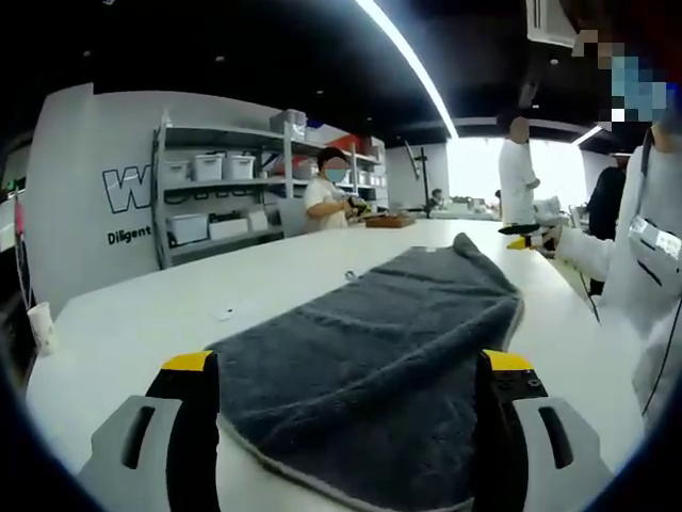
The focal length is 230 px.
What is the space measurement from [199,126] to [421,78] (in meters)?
2.68

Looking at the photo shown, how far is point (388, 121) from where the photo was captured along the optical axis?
4.55 meters

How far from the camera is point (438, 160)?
5683mm

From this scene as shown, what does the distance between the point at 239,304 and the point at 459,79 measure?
450.3 cm

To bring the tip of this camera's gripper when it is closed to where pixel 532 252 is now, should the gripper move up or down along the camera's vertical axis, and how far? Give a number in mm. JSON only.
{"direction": "up", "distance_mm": 61}

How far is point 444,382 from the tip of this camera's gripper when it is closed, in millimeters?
119

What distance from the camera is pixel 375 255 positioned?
685mm

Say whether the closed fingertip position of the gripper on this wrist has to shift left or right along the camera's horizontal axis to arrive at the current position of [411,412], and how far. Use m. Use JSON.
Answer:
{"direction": "right", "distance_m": 0.055}

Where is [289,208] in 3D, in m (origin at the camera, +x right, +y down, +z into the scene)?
(-0.450, -0.376, 1.753)

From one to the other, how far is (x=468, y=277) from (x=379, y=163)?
5027 millimetres

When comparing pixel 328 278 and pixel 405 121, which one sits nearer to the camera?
pixel 328 278

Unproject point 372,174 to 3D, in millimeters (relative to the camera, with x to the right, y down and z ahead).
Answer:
(541, -1618, 4300)

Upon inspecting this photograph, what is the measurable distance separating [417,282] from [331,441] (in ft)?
1.12

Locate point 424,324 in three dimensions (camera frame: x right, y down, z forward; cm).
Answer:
(10.1, 8.8, 26.5)

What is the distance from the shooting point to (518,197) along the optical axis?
120.5 centimetres

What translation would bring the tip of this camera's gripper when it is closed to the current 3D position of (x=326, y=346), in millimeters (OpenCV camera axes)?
(-19, 52, 116)

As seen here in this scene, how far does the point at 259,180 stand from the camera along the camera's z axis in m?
2.16

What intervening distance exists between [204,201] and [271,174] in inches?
38.98

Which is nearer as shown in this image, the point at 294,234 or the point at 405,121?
the point at 294,234

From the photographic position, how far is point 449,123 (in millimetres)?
3728

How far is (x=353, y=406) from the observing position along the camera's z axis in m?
0.14

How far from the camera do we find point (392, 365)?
178 millimetres

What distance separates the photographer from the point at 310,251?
83.1 centimetres

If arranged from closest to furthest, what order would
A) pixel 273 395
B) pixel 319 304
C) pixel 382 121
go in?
1. pixel 273 395
2. pixel 319 304
3. pixel 382 121

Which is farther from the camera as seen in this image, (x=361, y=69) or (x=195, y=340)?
(x=361, y=69)

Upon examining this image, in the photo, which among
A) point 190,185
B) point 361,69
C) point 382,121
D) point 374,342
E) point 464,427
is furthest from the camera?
point 382,121

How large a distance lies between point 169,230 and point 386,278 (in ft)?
7.25
